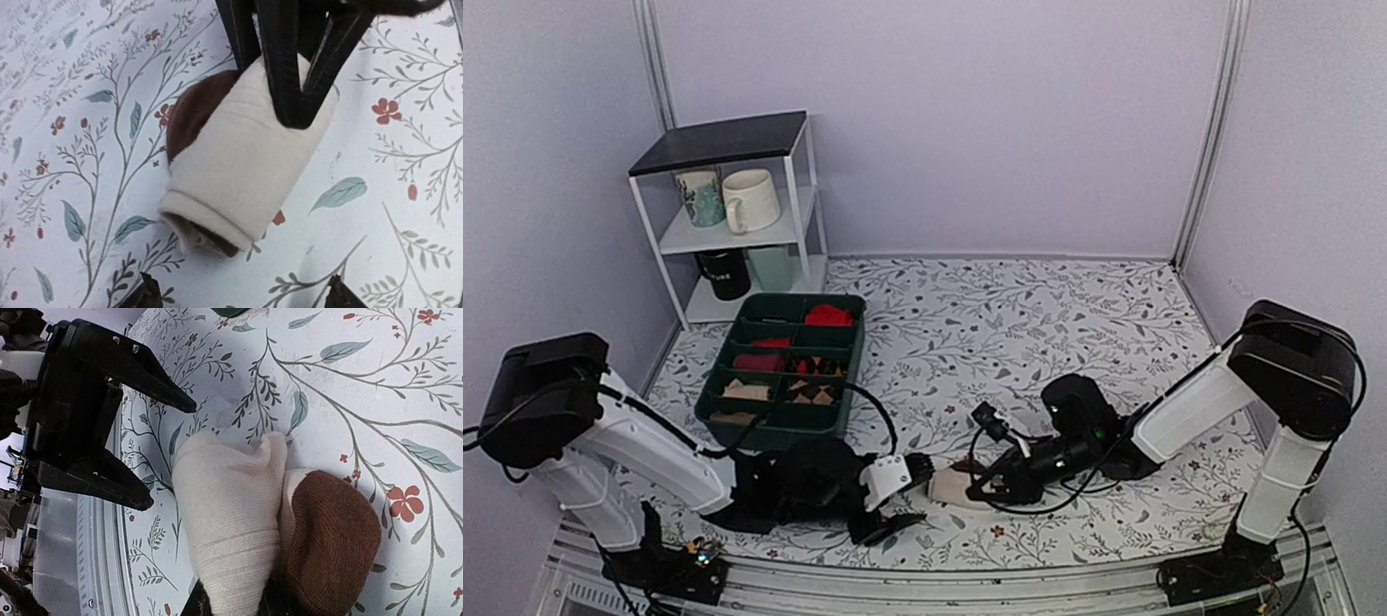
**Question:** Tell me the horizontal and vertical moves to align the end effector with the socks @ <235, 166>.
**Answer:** 2 millimeters to the left, 39 millimeters up

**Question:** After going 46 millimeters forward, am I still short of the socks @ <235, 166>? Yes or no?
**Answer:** no

